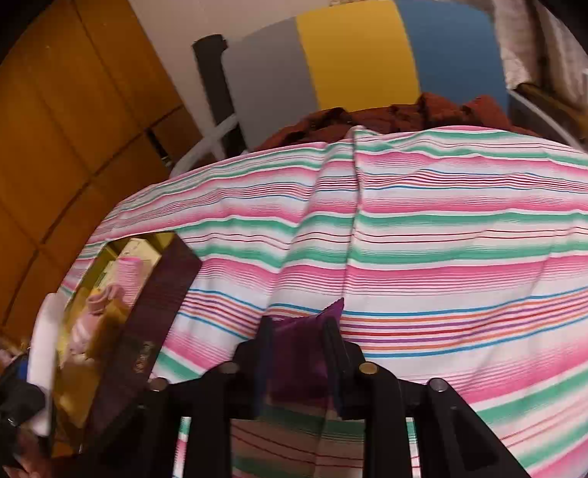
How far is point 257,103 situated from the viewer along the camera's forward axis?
0.858m

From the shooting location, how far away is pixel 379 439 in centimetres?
4.1

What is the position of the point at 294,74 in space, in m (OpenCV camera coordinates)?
(-0.001, -0.622, 0.734)

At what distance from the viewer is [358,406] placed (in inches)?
2.35

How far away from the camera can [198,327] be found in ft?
0.625

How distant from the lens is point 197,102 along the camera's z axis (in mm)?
1195

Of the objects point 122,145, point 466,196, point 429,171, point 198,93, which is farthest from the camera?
point 198,93

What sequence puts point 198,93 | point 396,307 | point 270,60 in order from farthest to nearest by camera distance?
point 198,93 → point 270,60 → point 396,307

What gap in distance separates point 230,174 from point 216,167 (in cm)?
8.3

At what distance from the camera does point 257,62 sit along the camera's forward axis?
0.745 m

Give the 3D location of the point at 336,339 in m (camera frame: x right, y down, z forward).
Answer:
(0.018, 0.042, 0.092)

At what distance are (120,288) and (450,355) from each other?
0.305 m

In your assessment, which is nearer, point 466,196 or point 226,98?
point 466,196

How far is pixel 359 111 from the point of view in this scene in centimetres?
73.7

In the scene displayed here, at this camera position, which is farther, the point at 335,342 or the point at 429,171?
the point at 429,171

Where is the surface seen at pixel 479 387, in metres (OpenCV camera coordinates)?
(0.117, 0.089, 0.090)

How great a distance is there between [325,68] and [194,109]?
0.949 meters

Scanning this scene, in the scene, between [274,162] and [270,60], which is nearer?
[274,162]

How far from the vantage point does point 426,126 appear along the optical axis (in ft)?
1.605

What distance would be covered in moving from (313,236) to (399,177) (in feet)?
0.426

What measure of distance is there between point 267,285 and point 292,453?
145 mm

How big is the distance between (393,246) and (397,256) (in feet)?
0.039

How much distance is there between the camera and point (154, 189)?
0.571 meters
